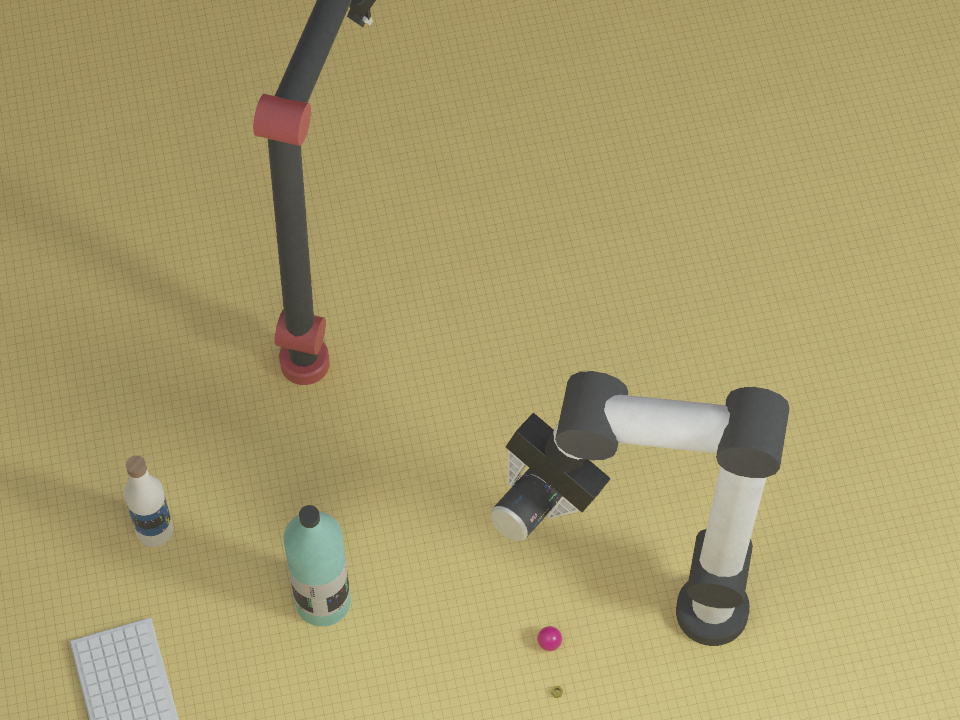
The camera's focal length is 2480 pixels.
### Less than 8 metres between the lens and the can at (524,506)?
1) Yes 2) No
1

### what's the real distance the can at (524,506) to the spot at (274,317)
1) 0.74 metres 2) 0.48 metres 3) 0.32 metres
1

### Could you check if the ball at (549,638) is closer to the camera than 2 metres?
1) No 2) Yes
1

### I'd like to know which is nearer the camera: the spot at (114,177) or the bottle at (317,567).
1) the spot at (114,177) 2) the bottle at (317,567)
2

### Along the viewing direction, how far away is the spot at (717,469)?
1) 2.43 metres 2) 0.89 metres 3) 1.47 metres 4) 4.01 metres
4

